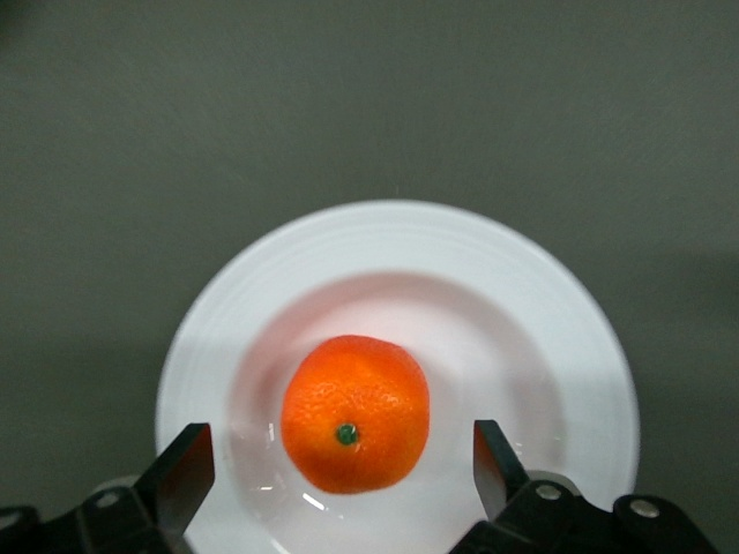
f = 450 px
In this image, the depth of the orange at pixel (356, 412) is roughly 17 centimeters.
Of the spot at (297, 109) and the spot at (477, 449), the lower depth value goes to the spot at (477, 449).
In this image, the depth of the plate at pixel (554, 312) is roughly 20 centimeters.
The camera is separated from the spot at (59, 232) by 23 centimeters.
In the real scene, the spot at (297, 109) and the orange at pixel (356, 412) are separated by 15 centimeters, point to point.
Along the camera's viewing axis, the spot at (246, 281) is 20 centimeters out.
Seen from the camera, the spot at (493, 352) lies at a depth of 21 centimeters.
